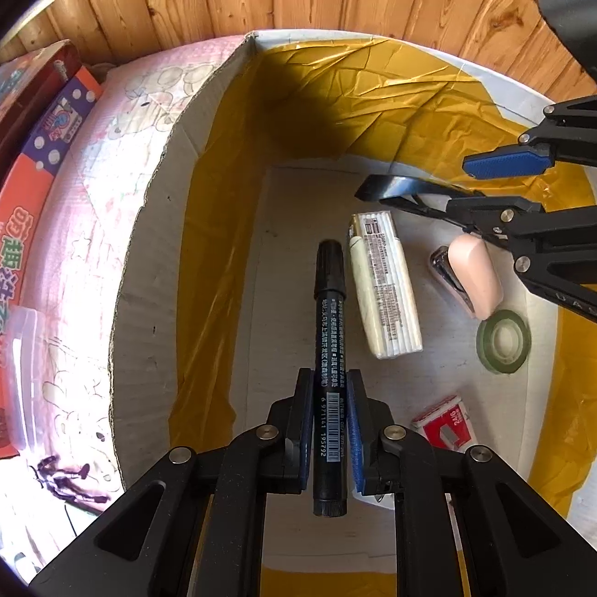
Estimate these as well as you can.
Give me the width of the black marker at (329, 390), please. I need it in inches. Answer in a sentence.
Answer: To fit around the black marker at (329, 390), the fingers should spread 0.5 inches.
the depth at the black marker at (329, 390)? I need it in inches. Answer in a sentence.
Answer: The black marker at (329, 390) sits 4.4 inches from the camera.
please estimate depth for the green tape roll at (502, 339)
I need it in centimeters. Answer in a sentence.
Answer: In camera coordinates, the green tape roll at (502, 339) has a depth of 18.4 centimeters.
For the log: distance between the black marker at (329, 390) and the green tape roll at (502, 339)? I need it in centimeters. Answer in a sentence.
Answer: The vector from the black marker at (329, 390) to the green tape roll at (502, 339) has a length of 15.2 centimeters.
